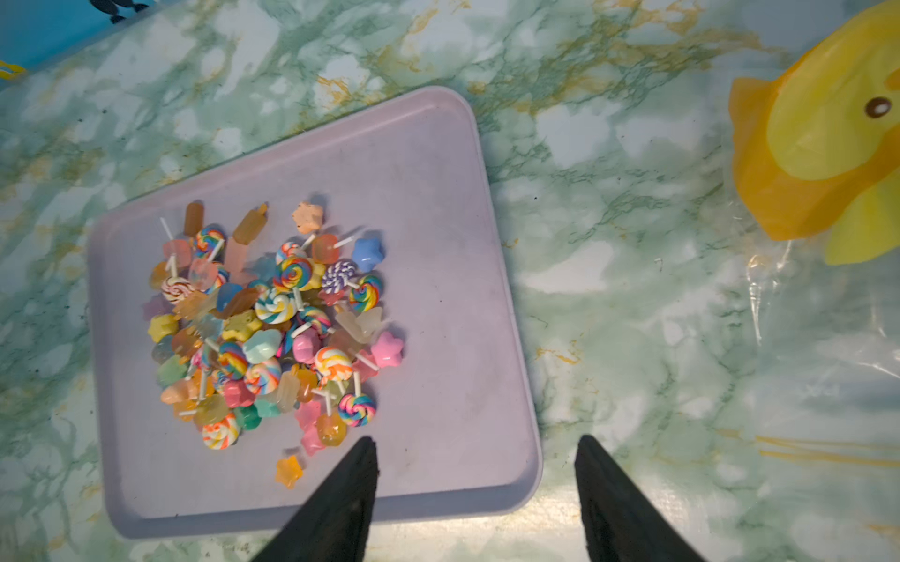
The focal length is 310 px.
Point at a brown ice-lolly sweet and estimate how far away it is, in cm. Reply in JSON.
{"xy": [195, 207], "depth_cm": 27.8}
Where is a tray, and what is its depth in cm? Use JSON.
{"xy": [389, 166], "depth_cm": 23.6}
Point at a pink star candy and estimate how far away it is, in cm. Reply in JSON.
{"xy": [389, 346], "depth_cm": 22.0}
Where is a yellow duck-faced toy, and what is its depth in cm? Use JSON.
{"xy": [817, 122], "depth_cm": 14.2}
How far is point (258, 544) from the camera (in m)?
0.24
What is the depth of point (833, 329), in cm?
17.4
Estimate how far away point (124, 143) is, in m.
0.31
